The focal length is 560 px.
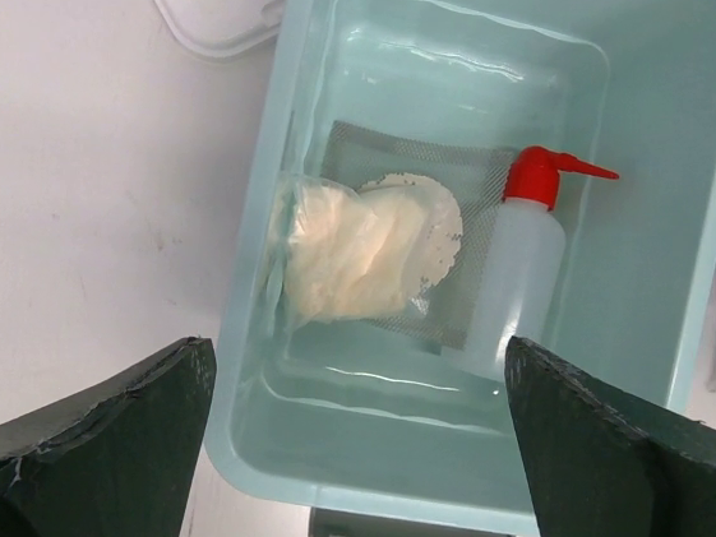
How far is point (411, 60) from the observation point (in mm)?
379

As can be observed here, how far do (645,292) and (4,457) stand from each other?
28.3 centimetres

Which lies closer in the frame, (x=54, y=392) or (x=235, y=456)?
(x=235, y=456)

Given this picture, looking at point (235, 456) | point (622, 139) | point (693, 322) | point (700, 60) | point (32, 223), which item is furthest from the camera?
point (32, 223)

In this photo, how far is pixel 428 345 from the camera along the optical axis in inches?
15.14

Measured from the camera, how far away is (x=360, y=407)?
0.346 metres

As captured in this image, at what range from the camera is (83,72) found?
359mm

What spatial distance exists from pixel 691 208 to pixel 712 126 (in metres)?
0.039

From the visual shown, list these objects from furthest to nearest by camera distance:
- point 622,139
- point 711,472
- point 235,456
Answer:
point 622,139 → point 235,456 → point 711,472

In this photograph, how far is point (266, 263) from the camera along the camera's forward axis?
250mm

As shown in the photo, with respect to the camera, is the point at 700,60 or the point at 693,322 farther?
the point at 700,60

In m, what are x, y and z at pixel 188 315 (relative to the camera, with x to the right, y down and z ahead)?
(-0.113, 0.032, 0.369)

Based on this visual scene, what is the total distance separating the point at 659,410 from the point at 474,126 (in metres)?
0.316

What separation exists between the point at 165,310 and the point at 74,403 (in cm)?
28.3

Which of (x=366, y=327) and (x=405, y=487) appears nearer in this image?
(x=405, y=487)

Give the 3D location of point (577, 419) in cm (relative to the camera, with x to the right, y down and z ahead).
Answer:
(3.9, 2.7, 9.8)

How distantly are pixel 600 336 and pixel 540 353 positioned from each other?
0.206 metres

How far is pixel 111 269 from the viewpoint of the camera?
36.3 centimetres

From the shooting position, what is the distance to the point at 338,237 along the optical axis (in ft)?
1.098

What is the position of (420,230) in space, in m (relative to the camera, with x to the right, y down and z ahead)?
(0.039, -0.024, 0.348)

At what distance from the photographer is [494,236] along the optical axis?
34.3 cm

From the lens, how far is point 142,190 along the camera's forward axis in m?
0.364

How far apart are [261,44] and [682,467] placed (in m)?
0.363
